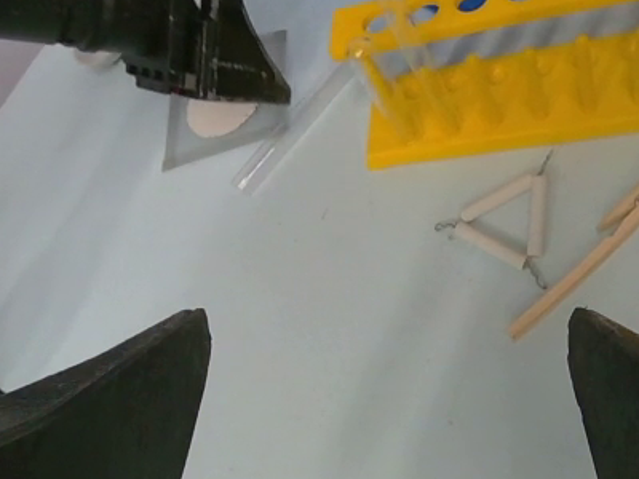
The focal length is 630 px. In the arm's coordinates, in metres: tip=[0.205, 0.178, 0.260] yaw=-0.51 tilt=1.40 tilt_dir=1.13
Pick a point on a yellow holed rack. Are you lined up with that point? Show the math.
Yellow holed rack: pixel (633, 82)
Spot straight below the gripper: (550, 477)
Offset right in the picture: about 0.088 m
Offset up in the picture: about 0.236 m
Picture right, in the arm's axes = (cos(yaw), sin(yaw)) = (cos(-0.51), sin(-0.51)) = (0.873, -0.488)
Picture up, in the arm's axes = (-sin(yaw), cos(yaw)) = (0.488, 0.873)
Move = offset right * picture right + offset up * picture up = 0.088 * (0.873, -0.488) + 0.236 * (0.488, 0.873) = (0.192, 0.163) m
New position = tip + move = (0.205, 0.178) + (0.192, 0.163) = (0.397, 0.341) m
Distance to move = sqrt(0.192^2 + 0.163^2) = 0.252 m
Lined up (within 0.02 m)? 0.252 >= 0.02, so no
